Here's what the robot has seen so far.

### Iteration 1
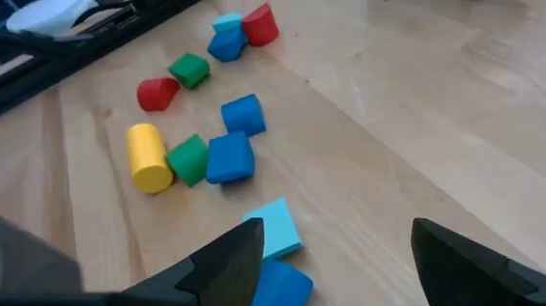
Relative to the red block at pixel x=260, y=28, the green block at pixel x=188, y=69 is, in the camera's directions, 71 mm to the left, 48 mm down and 13 mm back.

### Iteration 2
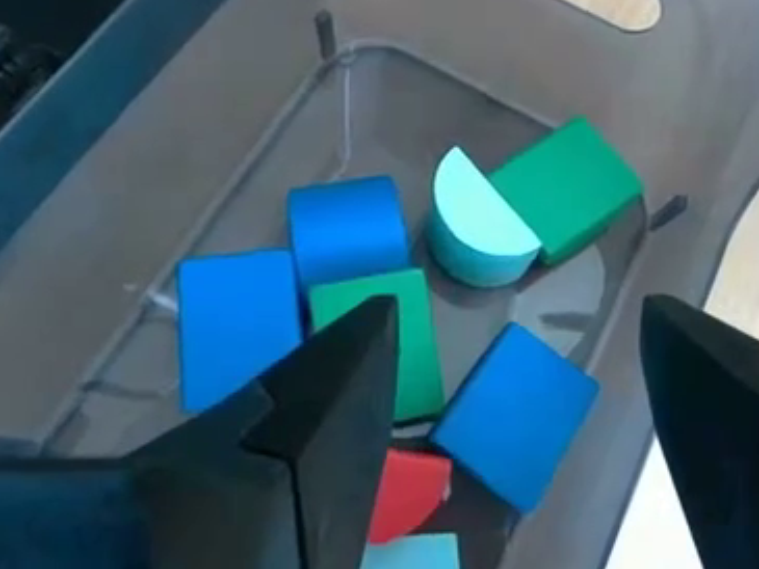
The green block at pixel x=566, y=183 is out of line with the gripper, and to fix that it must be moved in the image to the left.
